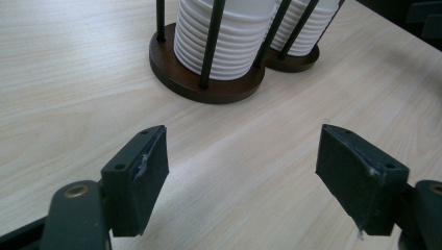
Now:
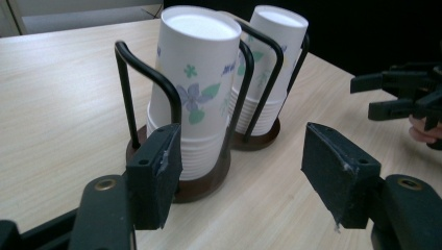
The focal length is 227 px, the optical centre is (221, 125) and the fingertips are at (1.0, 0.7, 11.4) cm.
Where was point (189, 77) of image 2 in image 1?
out of view
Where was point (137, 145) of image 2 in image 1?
[162, 39]
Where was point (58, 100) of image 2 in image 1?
out of view
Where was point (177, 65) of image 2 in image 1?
out of view
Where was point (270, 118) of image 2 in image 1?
[315, 33]
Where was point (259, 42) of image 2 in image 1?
out of view
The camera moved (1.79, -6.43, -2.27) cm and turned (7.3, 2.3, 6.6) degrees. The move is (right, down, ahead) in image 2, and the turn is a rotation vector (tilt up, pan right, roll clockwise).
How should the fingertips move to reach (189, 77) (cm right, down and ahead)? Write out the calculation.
In image 1: out of view, so can't triangulate
Depth by eye: about 14.4 cm
Right of the camera = (x - centre x) * depth / focal length = (189 - 221) * 14.4 / 227 = -2.0 cm
Down from the camera = (y - centre y) * depth / focal length = (77 - 125) * 14.4 / 227 = -3.0 cm
From the fingertips = (right, down, depth) - fingertips = (-2.0, -3.0, 14.4) - (1.0, 0.7, 11.4) = (-3.0, -3.7, 3.0) cm
Between the fingers? no
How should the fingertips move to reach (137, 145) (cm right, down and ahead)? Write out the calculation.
In image 1: (162, 39)
Lens distortion: small
Without the rotation = (162, 39) rotated by (-7.3, -2.3, -6.6) degrees = (147, 77)
Shift in y = 77 - 145 = -68 px
Pixels from centre = 77 - 125 = -48 px
Depth = (focal length * move down - pixels from centre * move ahead) / shift = (227 * (-6.43) - (-48) * (-2.27)) / (-68) = (-1459.61 - 108.96) / (-68) = -1568.57 / (-68) = 23.1 cm
Right of the camera = (x - centre x) * depth / focal length = (137 - 221) * 23.1 / 227 = -8.5 cm
Down from the camera = (y - centre y) * depth / focal length = (145 - 125) * 23.1 / 227 = 2.0 cm
From the fingertips = (right, down, depth) - fingertips = (-8.5, 2.0, 23.1) - (1.0, 0.7, 11.4) = (-9.5, 1.3, 11.7) cm
Between the fingers? no
